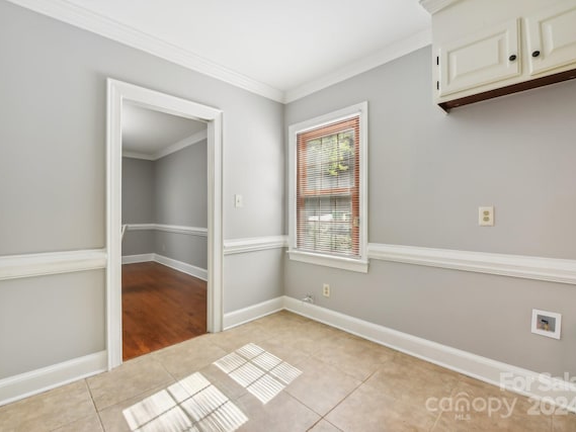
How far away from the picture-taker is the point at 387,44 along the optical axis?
7.61ft

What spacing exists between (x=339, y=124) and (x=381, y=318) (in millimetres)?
1863

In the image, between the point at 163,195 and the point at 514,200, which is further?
the point at 163,195

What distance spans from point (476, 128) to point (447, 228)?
71 centimetres

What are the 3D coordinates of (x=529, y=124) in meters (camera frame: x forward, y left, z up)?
(1.76, -1.49, 0.56)

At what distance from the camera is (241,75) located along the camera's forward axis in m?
2.81

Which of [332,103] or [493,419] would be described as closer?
[493,419]

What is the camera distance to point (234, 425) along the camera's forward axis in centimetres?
151

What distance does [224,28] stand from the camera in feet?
6.88

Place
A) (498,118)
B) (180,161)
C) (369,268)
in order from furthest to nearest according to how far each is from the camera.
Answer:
(180,161) > (369,268) > (498,118)

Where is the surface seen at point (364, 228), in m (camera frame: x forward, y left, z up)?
(2.53, -0.69, -0.11)

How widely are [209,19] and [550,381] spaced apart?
3.26m

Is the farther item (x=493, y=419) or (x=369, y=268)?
(x=369, y=268)

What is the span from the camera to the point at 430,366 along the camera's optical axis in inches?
82.2

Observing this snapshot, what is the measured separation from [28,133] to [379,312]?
291 cm

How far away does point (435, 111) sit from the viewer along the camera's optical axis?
2.12 meters

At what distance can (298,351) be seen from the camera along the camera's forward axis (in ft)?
7.59

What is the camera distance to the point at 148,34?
2157 mm

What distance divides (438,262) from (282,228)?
1700mm

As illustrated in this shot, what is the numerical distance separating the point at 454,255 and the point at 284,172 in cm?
194

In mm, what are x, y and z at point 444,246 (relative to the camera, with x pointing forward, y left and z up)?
(2093, -1163, -226)

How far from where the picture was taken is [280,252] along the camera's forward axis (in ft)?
10.8

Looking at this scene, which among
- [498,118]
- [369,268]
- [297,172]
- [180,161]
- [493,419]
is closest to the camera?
[493,419]
